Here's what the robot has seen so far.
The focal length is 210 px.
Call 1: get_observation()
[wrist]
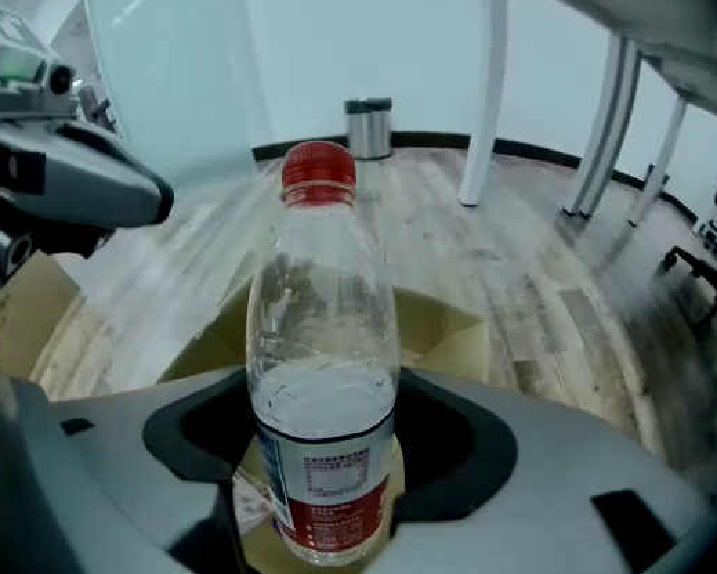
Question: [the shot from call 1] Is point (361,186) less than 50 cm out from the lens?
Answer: no

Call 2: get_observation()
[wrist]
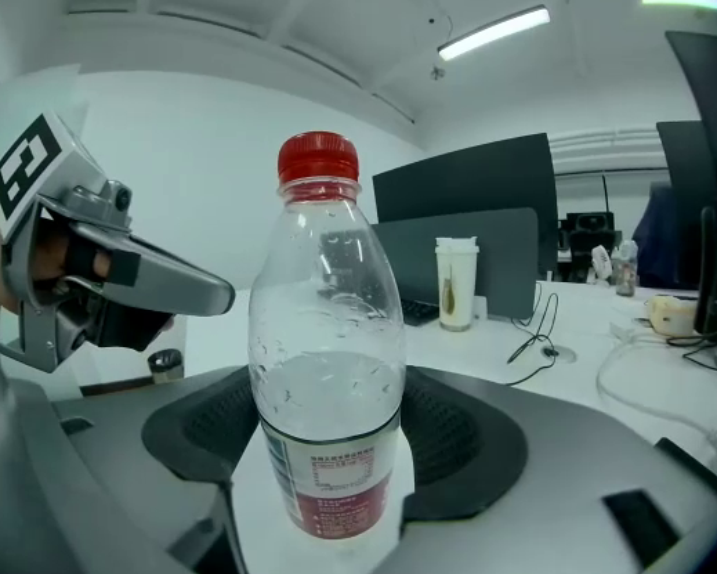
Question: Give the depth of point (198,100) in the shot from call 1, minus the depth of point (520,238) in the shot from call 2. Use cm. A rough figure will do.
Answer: 23 cm

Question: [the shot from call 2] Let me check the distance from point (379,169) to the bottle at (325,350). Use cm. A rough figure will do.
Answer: 274 cm

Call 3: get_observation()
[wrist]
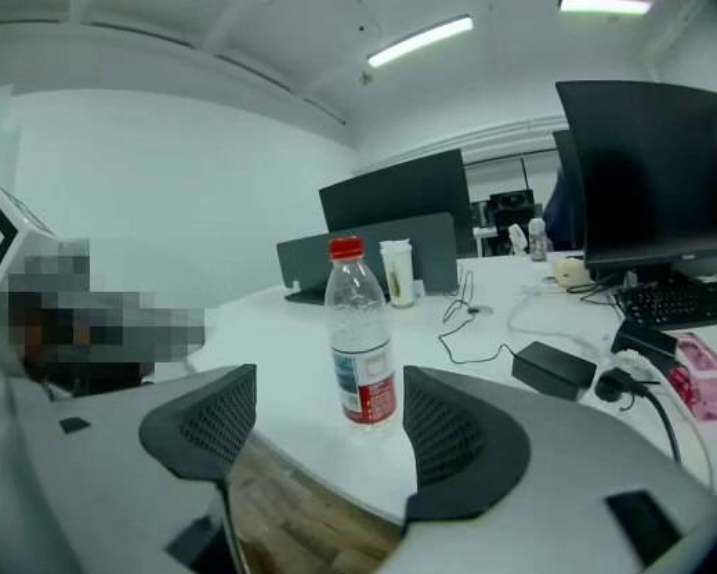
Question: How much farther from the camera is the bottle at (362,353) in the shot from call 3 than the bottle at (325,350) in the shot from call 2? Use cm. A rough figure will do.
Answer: 13 cm

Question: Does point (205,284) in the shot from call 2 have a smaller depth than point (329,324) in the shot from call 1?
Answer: no

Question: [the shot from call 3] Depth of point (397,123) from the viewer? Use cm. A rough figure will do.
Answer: 280 cm

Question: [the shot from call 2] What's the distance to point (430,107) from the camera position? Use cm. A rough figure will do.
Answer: 275 cm

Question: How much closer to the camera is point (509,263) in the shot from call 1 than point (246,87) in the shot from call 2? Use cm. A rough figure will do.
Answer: 71 cm

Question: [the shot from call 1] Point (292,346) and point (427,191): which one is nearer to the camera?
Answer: point (292,346)

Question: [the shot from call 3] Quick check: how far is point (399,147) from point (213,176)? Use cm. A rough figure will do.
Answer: 280 cm

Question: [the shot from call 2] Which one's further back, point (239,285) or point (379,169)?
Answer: point (379,169)

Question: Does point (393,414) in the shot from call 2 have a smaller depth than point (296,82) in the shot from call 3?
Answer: yes

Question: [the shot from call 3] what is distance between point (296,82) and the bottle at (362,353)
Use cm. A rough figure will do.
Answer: 354 cm

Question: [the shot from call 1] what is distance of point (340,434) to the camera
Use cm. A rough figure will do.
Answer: 8 cm

